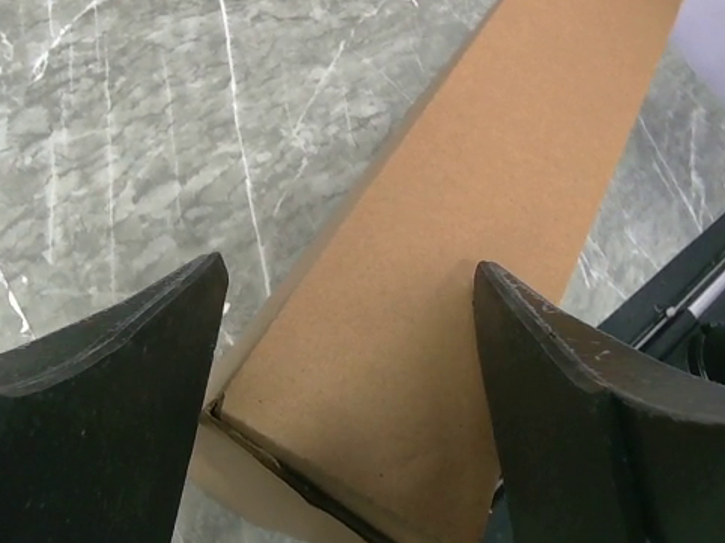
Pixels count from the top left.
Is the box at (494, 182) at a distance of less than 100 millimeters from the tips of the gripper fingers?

Yes

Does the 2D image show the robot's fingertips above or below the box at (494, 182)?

Below

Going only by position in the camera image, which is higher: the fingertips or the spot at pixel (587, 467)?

The fingertips

